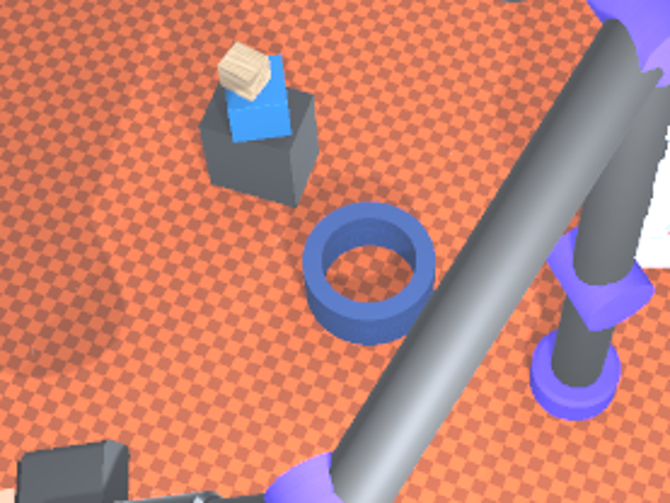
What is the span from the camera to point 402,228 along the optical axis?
1.213 meters

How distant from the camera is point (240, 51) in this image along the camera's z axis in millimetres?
1155

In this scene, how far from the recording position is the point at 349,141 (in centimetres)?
130.9

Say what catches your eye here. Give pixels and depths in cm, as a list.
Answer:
- block (262,158): 122.3 cm

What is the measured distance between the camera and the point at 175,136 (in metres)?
1.318

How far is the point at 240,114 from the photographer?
117.1 centimetres
